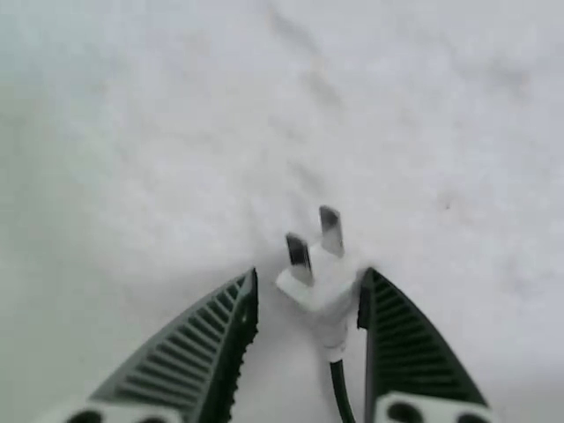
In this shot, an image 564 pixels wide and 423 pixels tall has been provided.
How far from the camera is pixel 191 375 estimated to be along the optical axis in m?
0.087

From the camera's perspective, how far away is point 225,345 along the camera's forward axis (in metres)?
0.095

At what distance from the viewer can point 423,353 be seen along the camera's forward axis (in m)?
0.089

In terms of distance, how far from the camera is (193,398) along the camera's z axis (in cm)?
8.1
